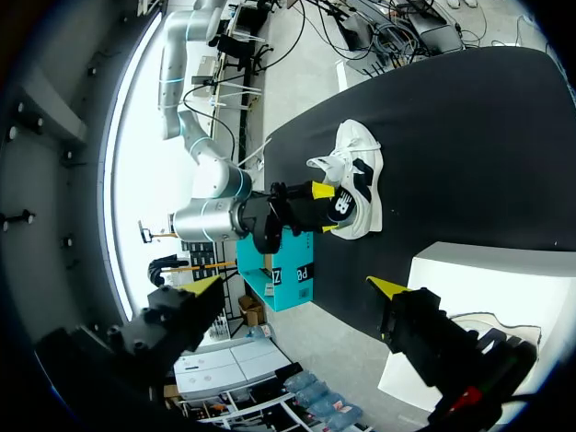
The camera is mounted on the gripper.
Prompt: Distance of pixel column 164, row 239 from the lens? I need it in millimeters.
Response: Estimated at 2710mm.

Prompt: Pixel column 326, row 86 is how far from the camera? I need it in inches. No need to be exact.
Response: Estimated at 61in.

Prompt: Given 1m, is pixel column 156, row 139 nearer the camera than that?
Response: nope

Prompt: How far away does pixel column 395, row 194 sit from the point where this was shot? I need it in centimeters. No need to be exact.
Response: Close to 38cm.

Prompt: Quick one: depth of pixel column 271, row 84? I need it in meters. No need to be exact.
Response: I'd say 2.46m.

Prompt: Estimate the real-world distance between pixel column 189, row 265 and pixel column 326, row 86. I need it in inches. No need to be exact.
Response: Somewhere around 114in.

